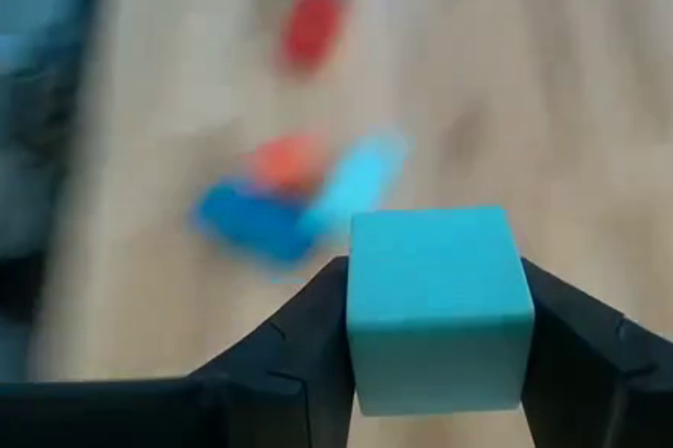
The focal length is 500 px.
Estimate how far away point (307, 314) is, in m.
0.077
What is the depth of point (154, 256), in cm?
29.9
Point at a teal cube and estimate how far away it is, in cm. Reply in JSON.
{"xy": [438, 307], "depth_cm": 8.0}
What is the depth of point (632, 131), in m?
0.315
